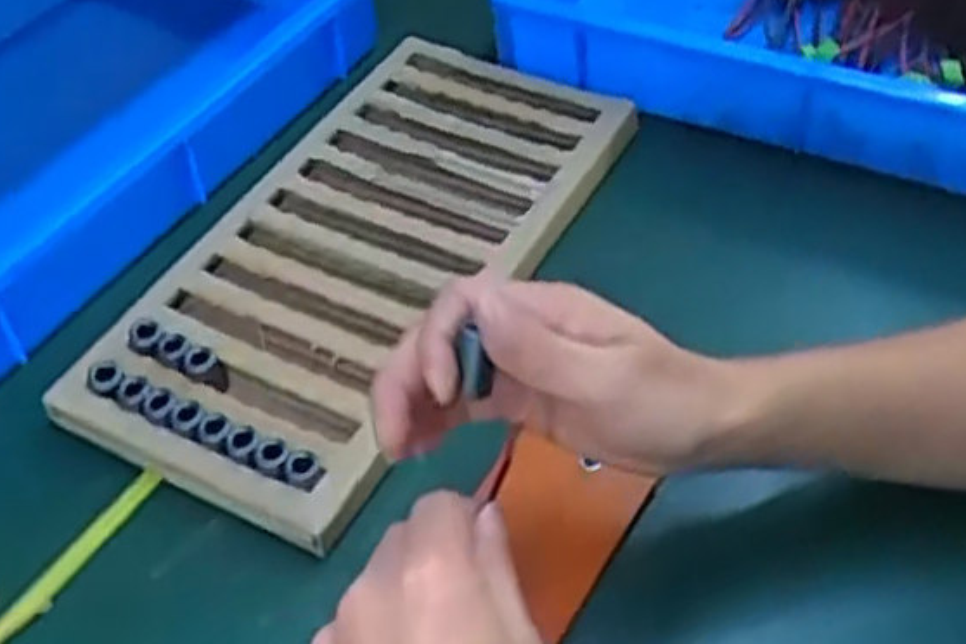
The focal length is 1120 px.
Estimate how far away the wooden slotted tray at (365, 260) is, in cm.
66.4
